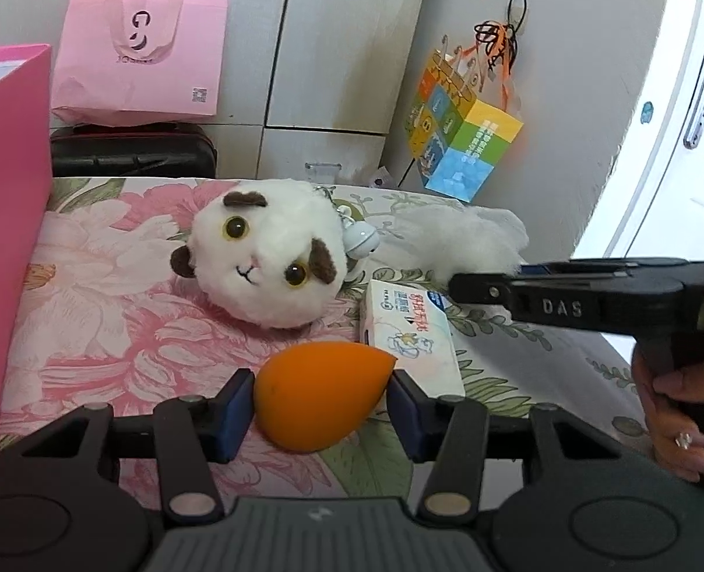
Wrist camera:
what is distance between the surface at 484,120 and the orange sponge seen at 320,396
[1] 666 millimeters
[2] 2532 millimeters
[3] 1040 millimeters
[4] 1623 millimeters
[1]
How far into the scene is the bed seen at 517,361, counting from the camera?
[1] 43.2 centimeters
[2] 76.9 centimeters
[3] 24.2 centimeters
[3]
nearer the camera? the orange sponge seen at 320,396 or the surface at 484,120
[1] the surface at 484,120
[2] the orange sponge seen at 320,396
[2]
